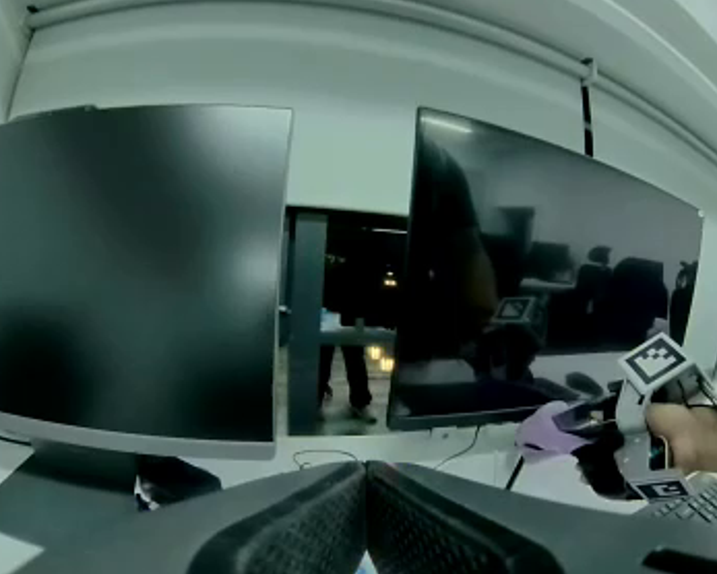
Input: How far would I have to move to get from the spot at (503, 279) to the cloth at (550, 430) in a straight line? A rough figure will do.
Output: 19 cm
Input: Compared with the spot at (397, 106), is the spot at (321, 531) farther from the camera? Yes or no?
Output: no
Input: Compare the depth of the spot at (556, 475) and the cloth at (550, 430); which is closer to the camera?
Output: the cloth at (550, 430)
